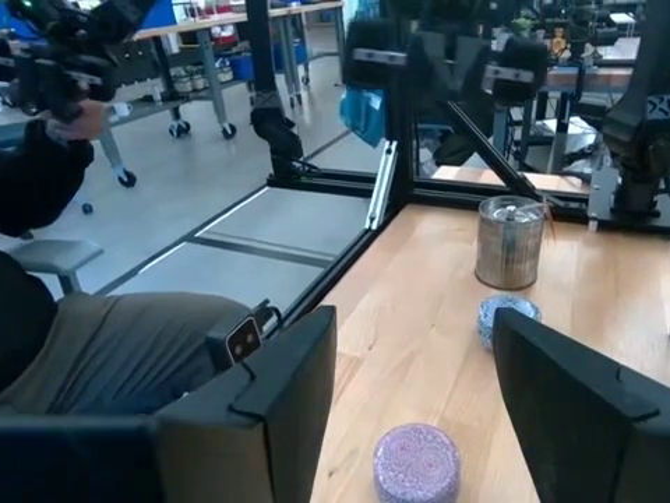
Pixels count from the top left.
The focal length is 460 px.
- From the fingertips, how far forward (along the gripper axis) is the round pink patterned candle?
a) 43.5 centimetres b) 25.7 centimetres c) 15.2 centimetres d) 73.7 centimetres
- c)
